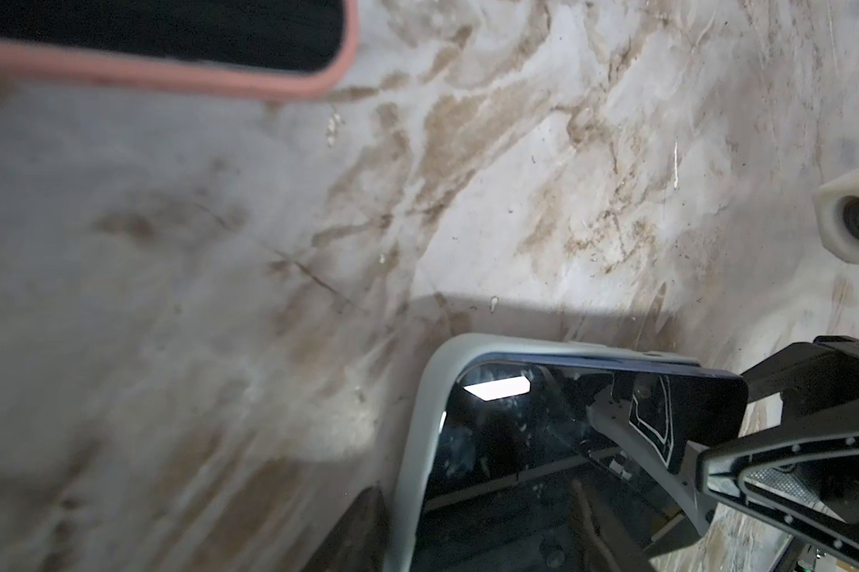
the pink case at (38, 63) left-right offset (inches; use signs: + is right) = -2.2
